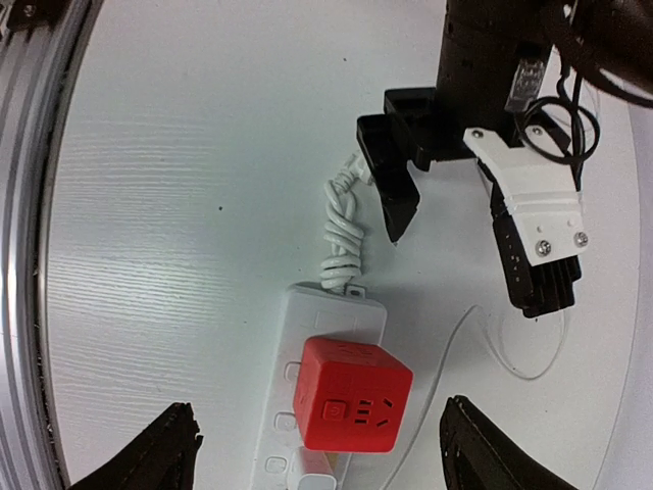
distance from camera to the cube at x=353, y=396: 19.1 cm.
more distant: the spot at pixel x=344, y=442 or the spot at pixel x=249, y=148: The spot at pixel x=249, y=148.
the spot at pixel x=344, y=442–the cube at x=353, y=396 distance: 3.2 cm.
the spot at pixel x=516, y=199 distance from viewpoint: 13.6 cm.
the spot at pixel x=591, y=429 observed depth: 33.6 cm.
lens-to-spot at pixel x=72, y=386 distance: 24.2 cm.
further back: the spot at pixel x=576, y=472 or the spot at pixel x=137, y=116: The spot at pixel x=576, y=472.
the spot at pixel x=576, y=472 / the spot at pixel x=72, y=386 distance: 62.7 cm.
